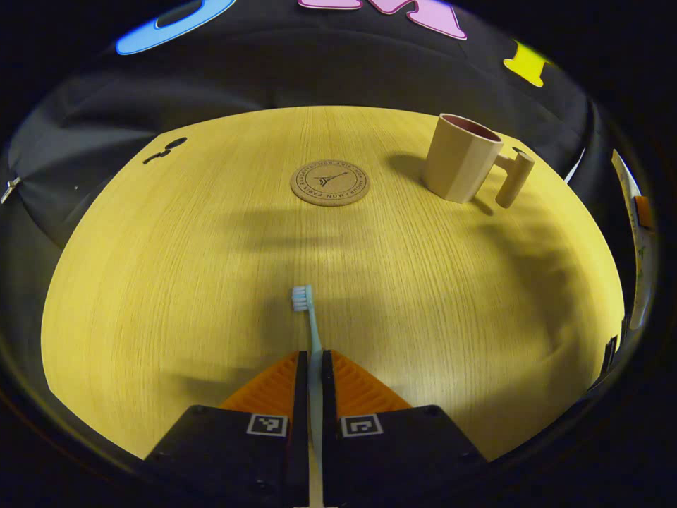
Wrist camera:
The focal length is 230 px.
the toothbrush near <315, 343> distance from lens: 14 centimetres
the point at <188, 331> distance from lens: 14 centimetres
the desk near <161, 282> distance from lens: 16 centimetres
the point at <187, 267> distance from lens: 18 centimetres
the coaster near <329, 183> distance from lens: 25 centimetres
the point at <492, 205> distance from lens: 26 centimetres
